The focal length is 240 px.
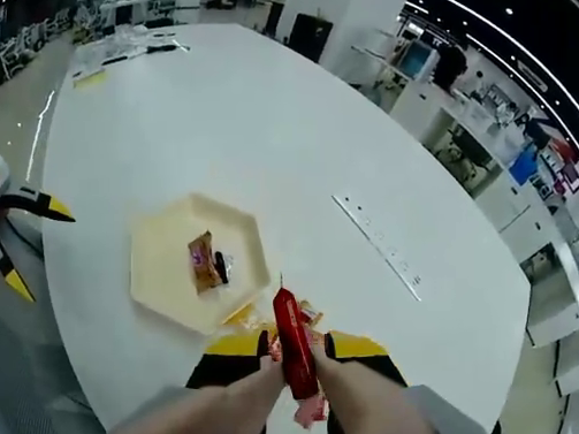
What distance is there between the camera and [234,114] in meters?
0.59

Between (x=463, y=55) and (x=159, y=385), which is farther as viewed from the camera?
(x=463, y=55)

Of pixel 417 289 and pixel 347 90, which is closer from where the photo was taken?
pixel 417 289

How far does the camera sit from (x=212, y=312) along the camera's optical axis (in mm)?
301

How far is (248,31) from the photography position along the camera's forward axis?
127.1 cm

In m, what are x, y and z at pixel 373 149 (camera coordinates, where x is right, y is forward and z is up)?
(0.250, 0.699, 0.207)

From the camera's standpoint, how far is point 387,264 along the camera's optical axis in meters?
0.45

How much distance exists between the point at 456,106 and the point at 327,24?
1609 mm

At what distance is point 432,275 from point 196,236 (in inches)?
18.80

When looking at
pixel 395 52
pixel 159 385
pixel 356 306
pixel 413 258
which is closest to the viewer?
pixel 159 385

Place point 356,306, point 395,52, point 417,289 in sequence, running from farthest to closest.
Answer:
point 395,52 → point 417,289 → point 356,306

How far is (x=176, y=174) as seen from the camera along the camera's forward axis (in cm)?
42.8

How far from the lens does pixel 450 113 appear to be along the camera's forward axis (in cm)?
173.6

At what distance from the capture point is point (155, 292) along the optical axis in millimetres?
290

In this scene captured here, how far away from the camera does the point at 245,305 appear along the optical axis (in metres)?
0.31

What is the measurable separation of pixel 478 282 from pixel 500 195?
5.724ft

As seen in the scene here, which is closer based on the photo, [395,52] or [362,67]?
[395,52]

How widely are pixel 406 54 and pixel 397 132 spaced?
68.55 inches

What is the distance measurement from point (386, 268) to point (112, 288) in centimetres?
46.7

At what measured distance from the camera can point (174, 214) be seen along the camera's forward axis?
0.36 metres

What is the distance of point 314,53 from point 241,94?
2.26 meters

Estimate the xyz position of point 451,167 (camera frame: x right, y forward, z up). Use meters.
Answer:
(2.105, 2.705, 0.686)

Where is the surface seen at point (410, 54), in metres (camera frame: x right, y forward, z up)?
(1.125, 1.787, 1.575)
